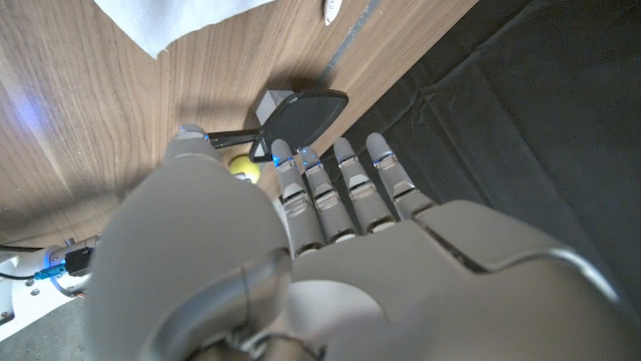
Camera distance of the ball at <242, 167>?
A: 467 mm
B: 905 mm
Answer:
A
Is it more than 560 mm from the camera to the point at <113, 85>?
A: No
B: Yes
Answer:
A
Can you estimate how far the point at <409, 27> is from the ball at <242, 167>?
A: 690 mm
B: 219 mm
C: 389 mm
D: 1223 mm
Answer:
C
Estimate the distance from the camera to the point at <572, 195>.
A: 116 mm
B: 378 mm
C: 65 mm
D: 210 mm
Answer:
B
What's the z-distance of the point at <410, 32> from the camera?
A: 244 mm
B: 397 mm
Answer:
B
